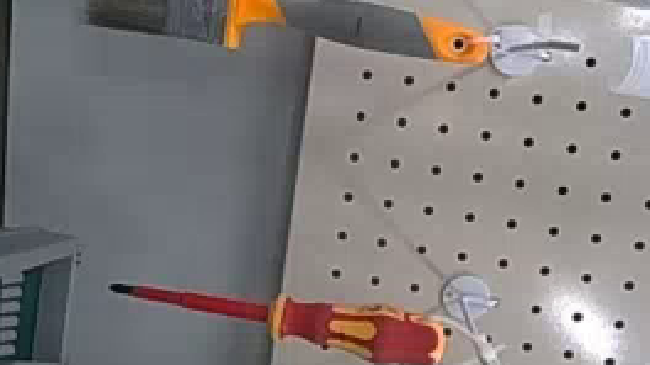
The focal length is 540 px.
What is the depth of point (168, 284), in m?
0.450
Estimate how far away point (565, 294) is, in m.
0.374
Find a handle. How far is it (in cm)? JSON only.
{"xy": [390, 336], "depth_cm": 29.8}
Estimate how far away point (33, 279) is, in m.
0.310
